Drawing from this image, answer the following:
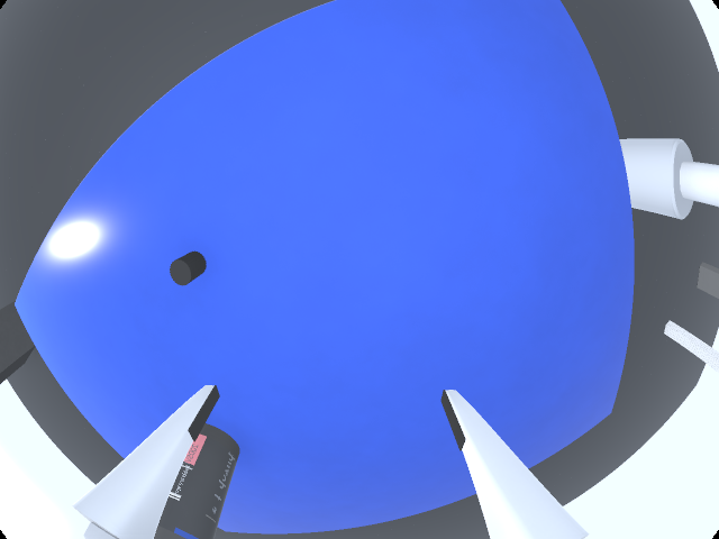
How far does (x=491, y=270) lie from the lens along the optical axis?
0.567 feet

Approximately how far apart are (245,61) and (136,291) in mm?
183

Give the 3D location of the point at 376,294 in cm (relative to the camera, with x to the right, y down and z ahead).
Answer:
(1.1, 1.6, 17.4)

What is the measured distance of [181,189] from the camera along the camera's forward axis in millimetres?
147

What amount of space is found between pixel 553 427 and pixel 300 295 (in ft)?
1.097

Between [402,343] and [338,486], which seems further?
[338,486]

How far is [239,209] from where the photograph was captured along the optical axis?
15.4cm

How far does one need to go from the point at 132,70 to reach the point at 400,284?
1.248 m

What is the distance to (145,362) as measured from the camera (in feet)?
0.612

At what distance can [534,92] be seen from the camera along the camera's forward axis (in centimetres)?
13.5

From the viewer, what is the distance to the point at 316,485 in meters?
0.245

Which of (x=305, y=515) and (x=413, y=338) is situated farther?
(x=305, y=515)

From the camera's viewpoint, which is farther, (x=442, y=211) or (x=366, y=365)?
(x=366, y=365)

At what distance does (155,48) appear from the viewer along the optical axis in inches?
22.82

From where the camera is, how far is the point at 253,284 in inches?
6.64

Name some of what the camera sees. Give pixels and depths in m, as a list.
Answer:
- cap (188, 267): 0.142 m
- bottle (200, 487): 0.147 m

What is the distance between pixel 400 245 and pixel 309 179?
0.067 metres

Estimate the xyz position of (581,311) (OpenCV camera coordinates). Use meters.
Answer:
(0.199, 0.038, 0.189)
